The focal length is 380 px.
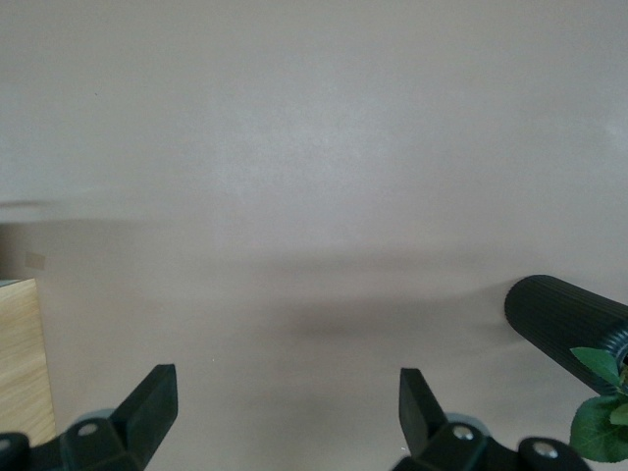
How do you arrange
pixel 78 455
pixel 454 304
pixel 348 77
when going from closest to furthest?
1. pixel 78 455
2. pixel 348 77
3. pixel 454 304

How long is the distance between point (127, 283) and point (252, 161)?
0.259 m

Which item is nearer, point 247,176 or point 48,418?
point 247,176

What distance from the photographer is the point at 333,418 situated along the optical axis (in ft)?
1.897

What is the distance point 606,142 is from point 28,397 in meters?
0.894

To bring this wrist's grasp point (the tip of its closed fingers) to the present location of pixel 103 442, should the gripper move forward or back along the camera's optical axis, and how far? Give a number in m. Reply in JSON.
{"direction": "back", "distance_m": 0.058}

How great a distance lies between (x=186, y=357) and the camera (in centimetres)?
57.0

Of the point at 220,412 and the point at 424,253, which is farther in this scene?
the point at 220,412

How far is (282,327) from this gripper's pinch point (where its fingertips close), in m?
0.406

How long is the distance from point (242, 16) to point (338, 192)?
27.0cm

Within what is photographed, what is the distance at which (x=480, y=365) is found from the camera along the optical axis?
563mm

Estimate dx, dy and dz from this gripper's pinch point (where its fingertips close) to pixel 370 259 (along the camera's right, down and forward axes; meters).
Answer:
(0.088, -0.027, 0.382)

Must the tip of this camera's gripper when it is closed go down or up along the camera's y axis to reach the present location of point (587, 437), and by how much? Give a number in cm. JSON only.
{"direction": "down", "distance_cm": 10.7}

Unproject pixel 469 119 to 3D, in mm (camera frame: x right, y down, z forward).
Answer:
(210, -162, 518)

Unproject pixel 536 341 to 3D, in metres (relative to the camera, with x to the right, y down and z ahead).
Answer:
(0.278, 0.133, 0.477)

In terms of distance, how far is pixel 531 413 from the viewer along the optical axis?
0.570 metres

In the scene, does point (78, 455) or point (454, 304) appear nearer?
point (78, 455)

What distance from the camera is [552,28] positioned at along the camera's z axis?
50.2 centimetres

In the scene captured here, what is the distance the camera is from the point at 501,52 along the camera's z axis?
506 millimetres

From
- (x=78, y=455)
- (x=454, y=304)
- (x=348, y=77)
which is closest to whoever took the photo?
(x=78, y=455)

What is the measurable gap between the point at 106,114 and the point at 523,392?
730mm

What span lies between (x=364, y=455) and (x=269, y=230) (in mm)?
380

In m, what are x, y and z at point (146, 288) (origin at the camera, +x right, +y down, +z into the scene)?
(-0.251, 0.077, 0.558)

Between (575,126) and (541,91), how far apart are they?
68 millimetres

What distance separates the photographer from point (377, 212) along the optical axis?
0.537m

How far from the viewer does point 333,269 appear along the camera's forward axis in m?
0.549

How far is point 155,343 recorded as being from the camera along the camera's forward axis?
1.866 ft
